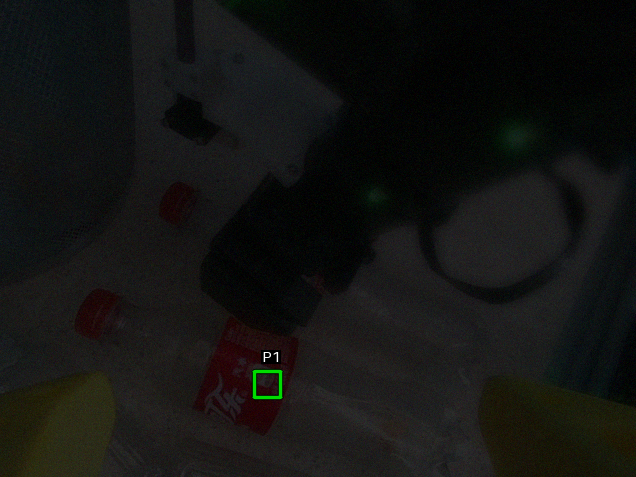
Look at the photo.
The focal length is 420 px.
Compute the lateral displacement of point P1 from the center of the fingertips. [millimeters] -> Left: 16 millimeters
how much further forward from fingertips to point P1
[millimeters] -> 105 millimeters
